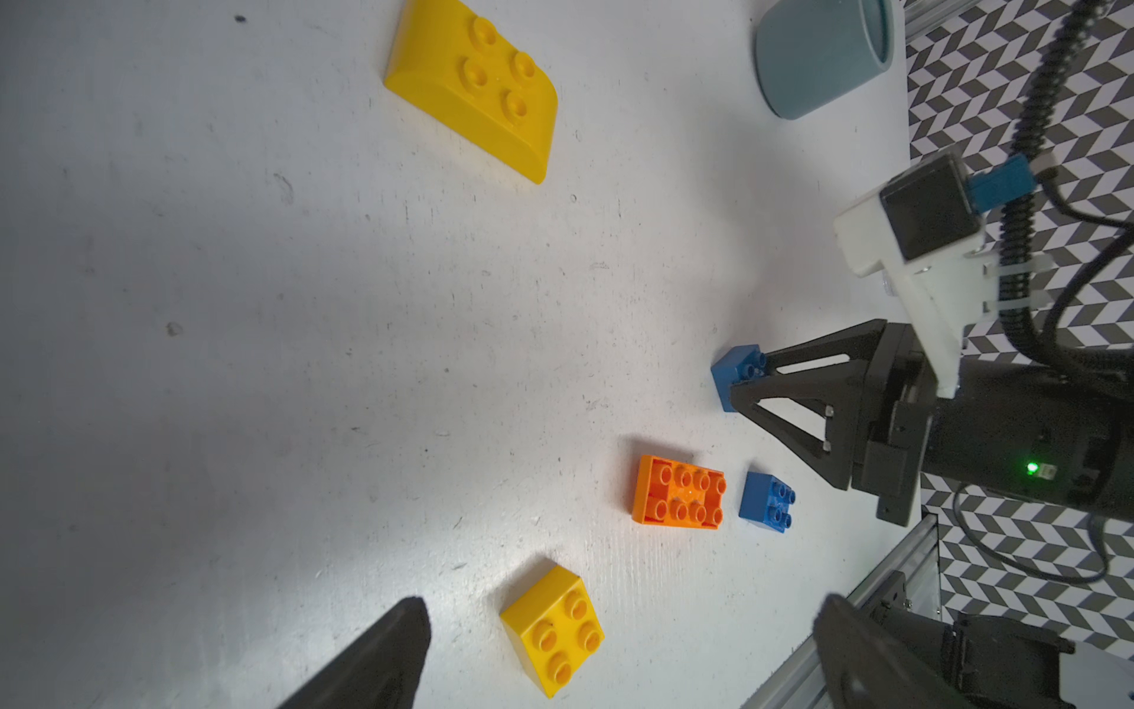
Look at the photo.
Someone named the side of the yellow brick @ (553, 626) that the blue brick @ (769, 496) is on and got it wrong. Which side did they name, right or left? left
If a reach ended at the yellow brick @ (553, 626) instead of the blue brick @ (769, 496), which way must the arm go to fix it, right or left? right
